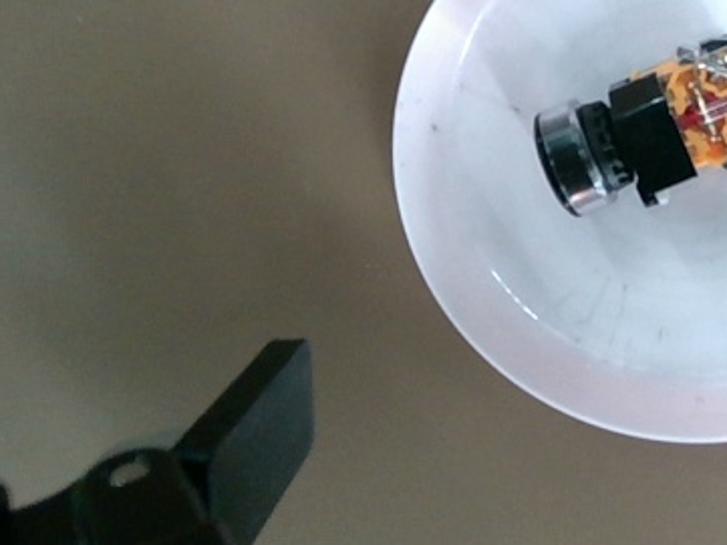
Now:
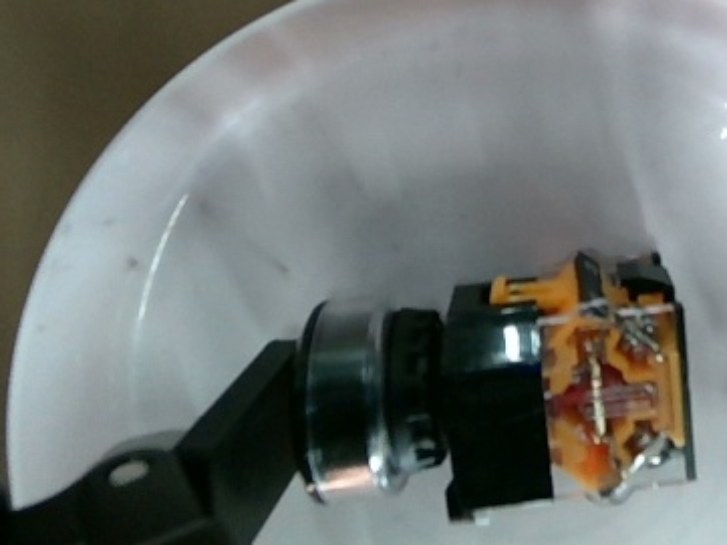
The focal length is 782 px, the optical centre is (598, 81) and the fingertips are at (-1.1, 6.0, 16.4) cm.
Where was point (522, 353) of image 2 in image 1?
[654, 97]
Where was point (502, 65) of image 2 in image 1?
out of view
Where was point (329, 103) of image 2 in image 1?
[512, 5]
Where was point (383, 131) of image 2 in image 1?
[547, 12]
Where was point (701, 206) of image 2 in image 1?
out of view
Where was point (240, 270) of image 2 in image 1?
[493, 117]
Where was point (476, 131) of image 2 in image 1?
out of view
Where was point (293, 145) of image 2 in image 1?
[500, 36]
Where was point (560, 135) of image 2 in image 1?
out of view
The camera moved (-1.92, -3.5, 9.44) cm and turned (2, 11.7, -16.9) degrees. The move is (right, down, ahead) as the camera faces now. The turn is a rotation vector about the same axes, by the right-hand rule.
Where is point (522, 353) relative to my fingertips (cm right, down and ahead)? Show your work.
In image 1: (654, 97)
Lens distortion: small
Without the rotation = (654, 97) rotated by (-2, -11.7, 16.9) degrees = (485, 116)
Shift in y = 116 - 353 = -237 px
Pixels from centre = 116 - 81 = 35 px
Depth = (focal length · move down - pixels from centre · move ahead) / shift = (782 · (-3.5) - 35 · 9.44) / (-237) = (-2737 - 330.4) / (-237) = -3067.4 / (-237) = 12.9 cm
Right of the camera = (x - centre x) · depth / focal length = (522 - 598) · 12.9 / 782 = -1.3 cm
Down from the camera = (y - centre y) · depth / focal length = (353 - 81) · 12.9 / 782 = 4.5 cm
Offset = (right, down, depth) - fingertips = (-1.3, 4.5, 12.9) - (-1.1, 6.0, 16.4) = (-0.2, -1.5, -3.5) cm
If I closed now, would that point be between the fingertips? no
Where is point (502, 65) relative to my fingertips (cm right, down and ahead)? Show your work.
In image 1: out of view, so can't triangulate
Depth by eye ≈ 14.7 cm
Right of the camera = (x - centre x) · depth / focal length = (502 - 598) · 14.7 / 782 = -1.8 cm
Down from the camera = (y - centre y) · depth / focal length = (65 - 81) · 14.7 / 782 = -0.3 cm
Offset = (right, down, depth) - fingertips = (-1.8, -0.3, 14.7) - (-1.1, 6.0, 16.4) = (-0.7, -6.3, -1.7) cm
If I closed now, would that point be between the fingertips? no
